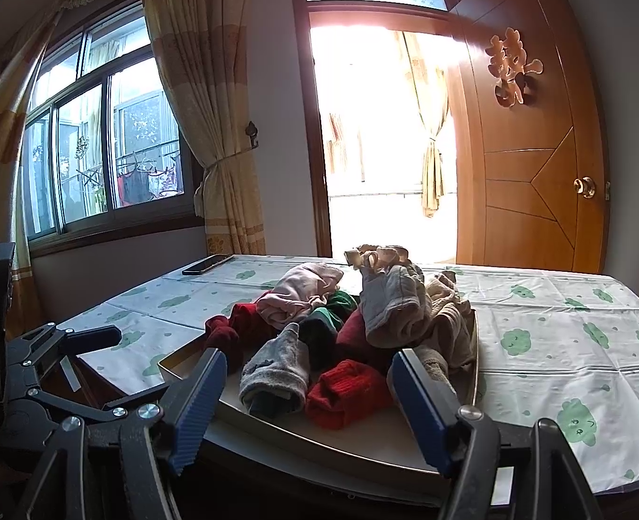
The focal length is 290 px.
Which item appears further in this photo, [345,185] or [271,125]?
[345,185]

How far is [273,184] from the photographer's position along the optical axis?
1260mm

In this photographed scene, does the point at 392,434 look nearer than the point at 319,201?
Yes

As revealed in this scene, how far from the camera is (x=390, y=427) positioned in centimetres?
20.6

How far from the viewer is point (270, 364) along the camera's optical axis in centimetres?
23.6

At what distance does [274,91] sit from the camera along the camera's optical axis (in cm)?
114.3

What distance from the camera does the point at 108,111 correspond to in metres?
1.193

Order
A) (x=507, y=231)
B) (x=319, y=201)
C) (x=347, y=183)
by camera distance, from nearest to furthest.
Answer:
1. (x=507, y=231)
2. (x=319, y=201)
3. (x=347, y=183)

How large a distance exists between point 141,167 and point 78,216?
2.030ft

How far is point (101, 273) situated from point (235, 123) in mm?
1070

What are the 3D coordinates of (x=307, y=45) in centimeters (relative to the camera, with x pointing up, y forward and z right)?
(100.8, 108.7, -4.7)

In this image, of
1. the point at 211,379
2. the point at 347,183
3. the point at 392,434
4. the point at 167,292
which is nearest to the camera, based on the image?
the point at 211,379

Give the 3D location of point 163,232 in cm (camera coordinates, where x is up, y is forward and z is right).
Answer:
(14.0, 123.4, -73.5)

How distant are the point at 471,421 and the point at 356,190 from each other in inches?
109.84

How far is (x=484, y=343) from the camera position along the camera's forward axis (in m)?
0.308

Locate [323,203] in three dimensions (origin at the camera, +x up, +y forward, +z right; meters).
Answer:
(0.254, 1.294, 0.020)

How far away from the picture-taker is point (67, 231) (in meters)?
1.352

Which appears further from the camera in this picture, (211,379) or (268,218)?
(268,218)

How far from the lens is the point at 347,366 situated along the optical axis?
0.244 metres

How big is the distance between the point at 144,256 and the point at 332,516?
1428 mm

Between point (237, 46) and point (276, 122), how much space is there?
0.433 metres

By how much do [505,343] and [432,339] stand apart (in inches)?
5.74

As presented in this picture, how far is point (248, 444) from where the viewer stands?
7.75 inches
